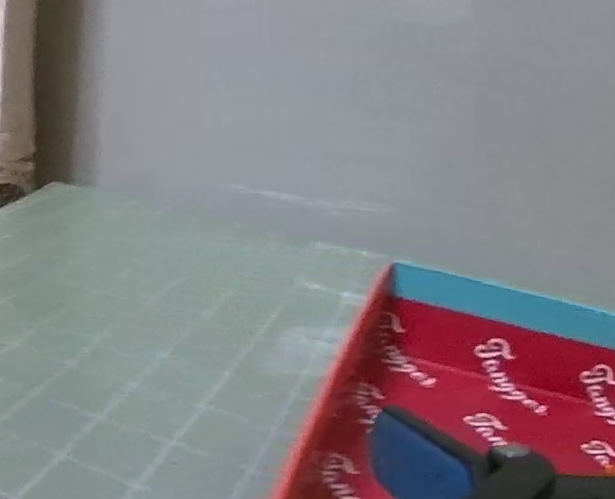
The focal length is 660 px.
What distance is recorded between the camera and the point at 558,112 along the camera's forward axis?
0.55 metres

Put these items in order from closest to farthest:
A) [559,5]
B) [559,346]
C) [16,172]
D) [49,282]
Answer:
1. [559,346]
2. [49,282]
3. [559,5]
4. [16,172]

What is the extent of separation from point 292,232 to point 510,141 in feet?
0.74

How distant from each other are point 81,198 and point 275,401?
358 millimetres

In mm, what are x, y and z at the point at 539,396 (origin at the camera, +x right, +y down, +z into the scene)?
(139, 84, 360)

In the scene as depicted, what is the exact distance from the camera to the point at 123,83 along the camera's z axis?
637 millimetres

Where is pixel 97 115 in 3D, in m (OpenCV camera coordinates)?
(-0.219, -0.143, 0.654)

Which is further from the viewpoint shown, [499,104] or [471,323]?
[499,104]

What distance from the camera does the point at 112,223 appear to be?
1.762 ft

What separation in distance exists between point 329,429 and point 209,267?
251 mm

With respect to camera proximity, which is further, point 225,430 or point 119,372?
point 119,372

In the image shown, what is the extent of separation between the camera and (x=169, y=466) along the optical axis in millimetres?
258

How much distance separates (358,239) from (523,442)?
33.3 centimetres

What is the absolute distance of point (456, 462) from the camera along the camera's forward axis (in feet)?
0.36

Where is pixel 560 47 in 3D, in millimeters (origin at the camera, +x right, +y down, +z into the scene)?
(231, -173, 529)

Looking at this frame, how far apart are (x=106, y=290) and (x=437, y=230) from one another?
0.32 metres

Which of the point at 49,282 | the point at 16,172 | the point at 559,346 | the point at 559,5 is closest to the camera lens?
the point at 559,346

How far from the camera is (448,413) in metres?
0.33

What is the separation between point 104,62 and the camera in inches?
25.02

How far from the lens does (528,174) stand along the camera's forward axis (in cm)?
56.6

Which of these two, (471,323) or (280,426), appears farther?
(471,323)

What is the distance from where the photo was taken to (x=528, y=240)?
1.904 feet

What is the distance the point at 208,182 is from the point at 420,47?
0.25 meters
